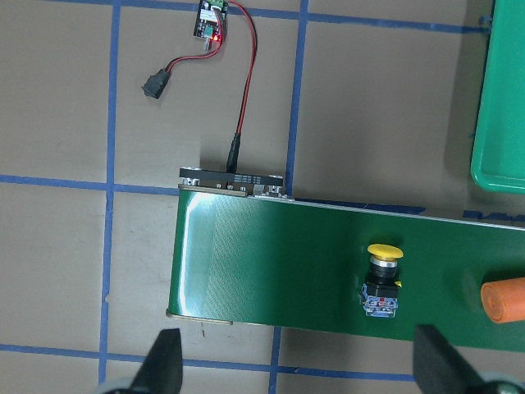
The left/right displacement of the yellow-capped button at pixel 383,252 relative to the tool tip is 11.9cm right.
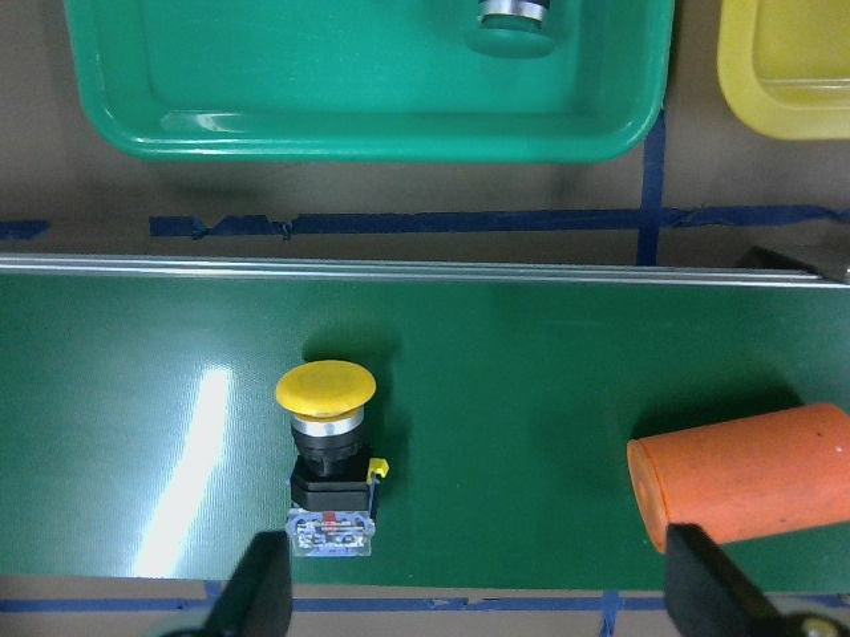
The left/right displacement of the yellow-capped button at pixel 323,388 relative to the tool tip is 5.2cm left.
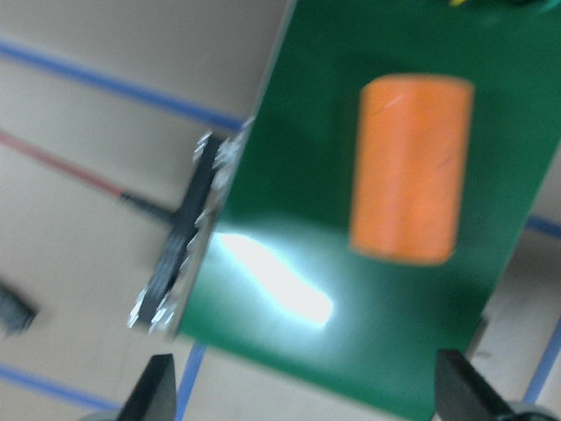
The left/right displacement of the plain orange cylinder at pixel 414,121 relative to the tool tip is 5.4cm right.
